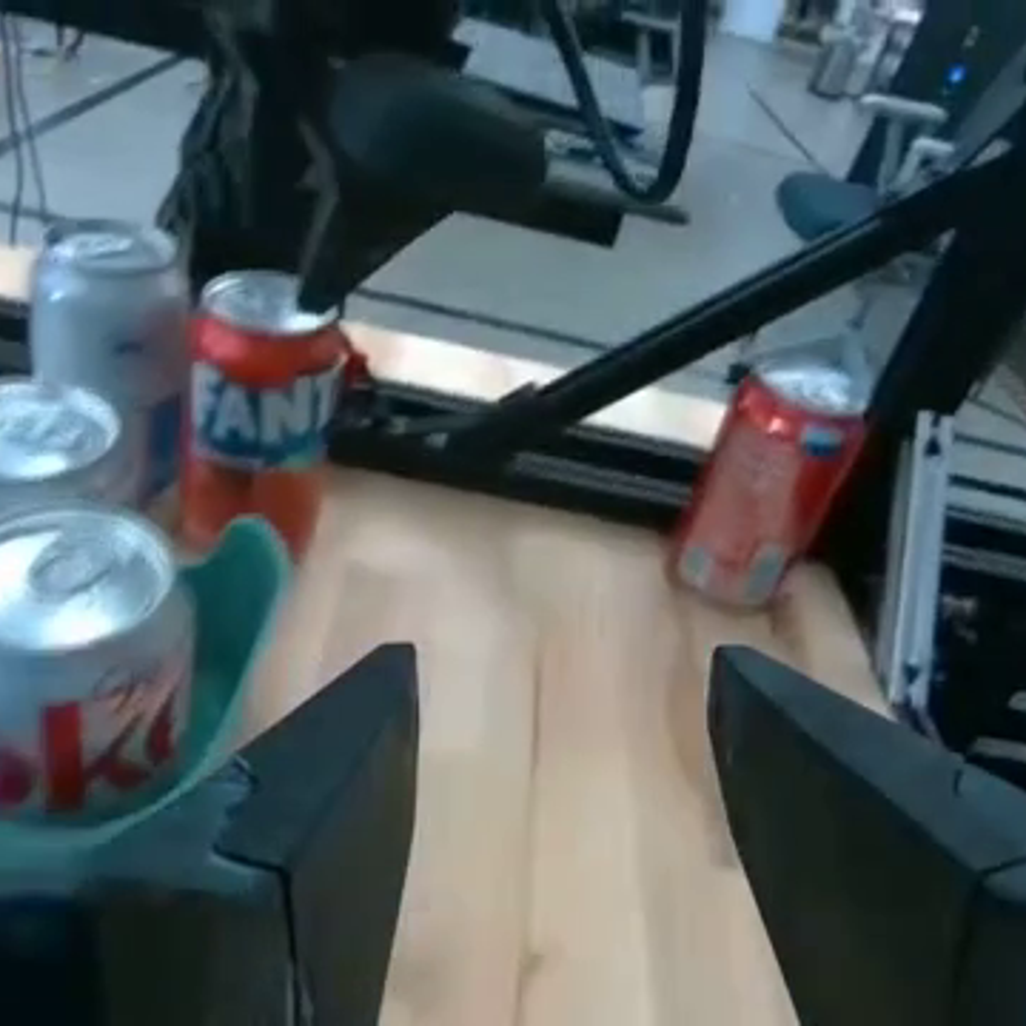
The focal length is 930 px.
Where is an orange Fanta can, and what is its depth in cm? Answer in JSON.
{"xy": [263, 403], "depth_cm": 37.5}
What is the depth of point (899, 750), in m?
0.08
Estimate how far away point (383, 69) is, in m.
0.27
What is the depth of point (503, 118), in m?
0.27
